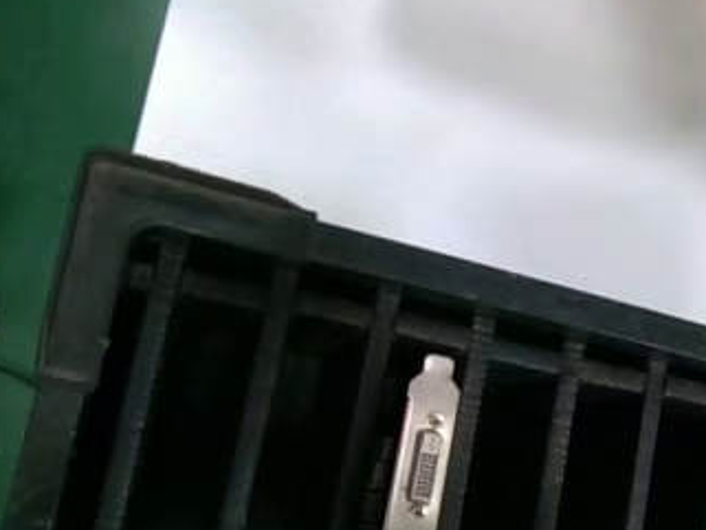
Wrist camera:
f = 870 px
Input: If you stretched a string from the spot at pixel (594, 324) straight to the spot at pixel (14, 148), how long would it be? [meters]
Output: Close to 0.983 m.
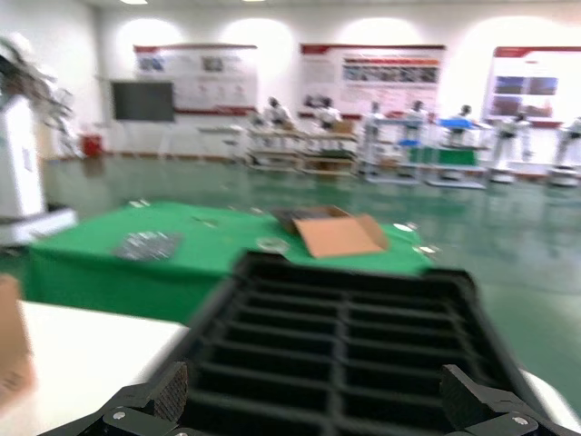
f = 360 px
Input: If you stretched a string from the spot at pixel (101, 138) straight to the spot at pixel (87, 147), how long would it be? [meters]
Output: Close to 0.390 m.
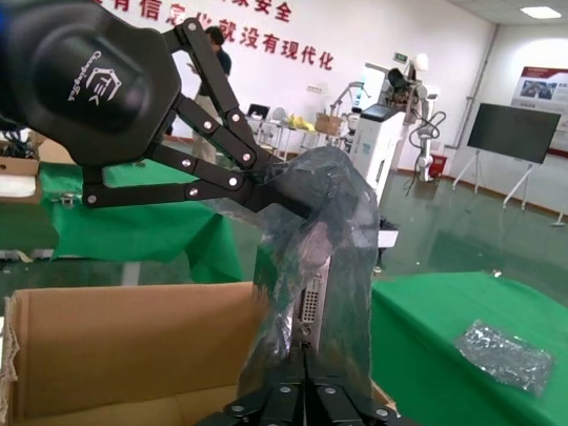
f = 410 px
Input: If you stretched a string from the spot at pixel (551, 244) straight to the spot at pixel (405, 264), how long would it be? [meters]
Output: Close to 2.781 m.
